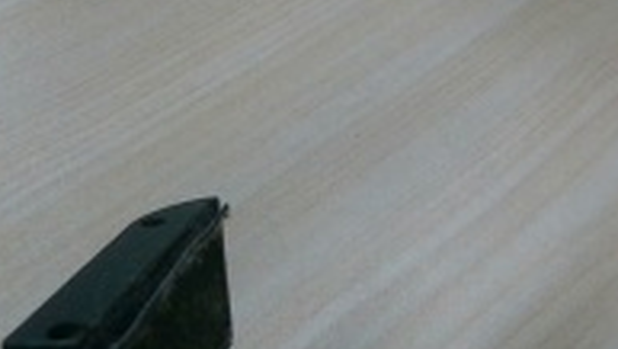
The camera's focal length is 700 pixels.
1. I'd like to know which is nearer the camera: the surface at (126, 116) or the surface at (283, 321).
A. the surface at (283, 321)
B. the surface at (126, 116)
A
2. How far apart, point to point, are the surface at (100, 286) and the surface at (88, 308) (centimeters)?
0.5cm
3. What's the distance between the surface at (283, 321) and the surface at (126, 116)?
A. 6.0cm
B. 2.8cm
A
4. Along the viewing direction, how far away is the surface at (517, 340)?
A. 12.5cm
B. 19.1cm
A
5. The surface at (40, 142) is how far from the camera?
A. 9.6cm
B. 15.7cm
B
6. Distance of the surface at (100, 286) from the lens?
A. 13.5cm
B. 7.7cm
B
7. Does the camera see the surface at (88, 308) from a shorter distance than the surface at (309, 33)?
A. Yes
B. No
A
